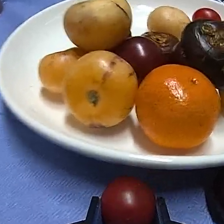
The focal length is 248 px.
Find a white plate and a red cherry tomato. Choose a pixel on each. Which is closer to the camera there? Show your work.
White plate: at (15, 93), depth ≈ 14.6 cm
Red cherry tomato: at (127, 202), depth ≈ 11.1 cm
Compare the depths: 11.1 < 14.6
Closer: red cherry tomato
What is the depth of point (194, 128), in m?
0.124
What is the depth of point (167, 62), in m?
0.159
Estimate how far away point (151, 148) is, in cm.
14.3
